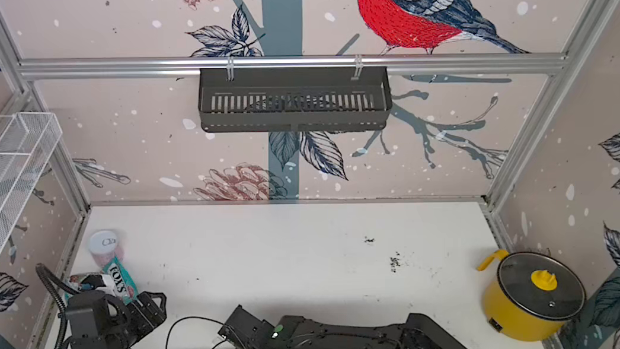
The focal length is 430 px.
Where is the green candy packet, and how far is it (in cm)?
(129, 282), 103.6 cm
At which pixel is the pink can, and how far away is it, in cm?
(105, 246), 107.5 cm
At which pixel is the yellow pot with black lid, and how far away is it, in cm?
(530, 296), 92.5 cm
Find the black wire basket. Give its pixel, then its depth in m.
(277, 98), 1.081 m
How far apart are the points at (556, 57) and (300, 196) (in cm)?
67.8
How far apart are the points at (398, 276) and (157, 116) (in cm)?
72.0
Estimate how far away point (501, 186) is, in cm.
121.3
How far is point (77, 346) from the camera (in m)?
0.652
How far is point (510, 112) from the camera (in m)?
1.058
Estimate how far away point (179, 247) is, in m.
1.135
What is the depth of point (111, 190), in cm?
124.4
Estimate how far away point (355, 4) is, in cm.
88.5
